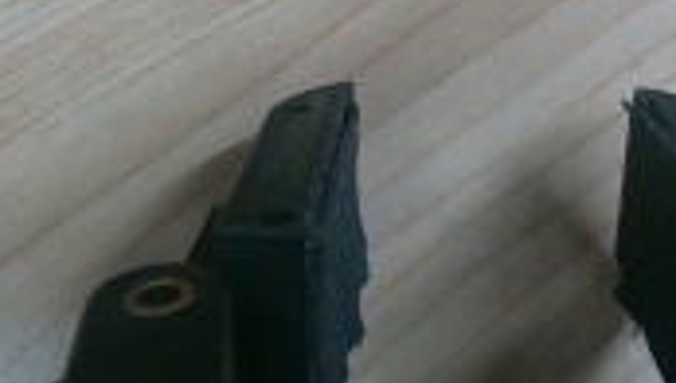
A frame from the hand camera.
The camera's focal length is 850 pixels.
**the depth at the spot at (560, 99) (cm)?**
Close to 11.8 centimetres.

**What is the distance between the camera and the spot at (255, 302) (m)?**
0.073 metres.

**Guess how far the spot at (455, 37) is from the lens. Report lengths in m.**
0.122 metres or so.

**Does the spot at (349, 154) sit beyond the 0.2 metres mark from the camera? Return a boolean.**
False

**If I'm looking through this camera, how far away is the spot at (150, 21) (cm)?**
The spot at (150, 21) sits about 12.3 centimetres away.

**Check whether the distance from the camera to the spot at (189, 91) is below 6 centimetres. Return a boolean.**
False

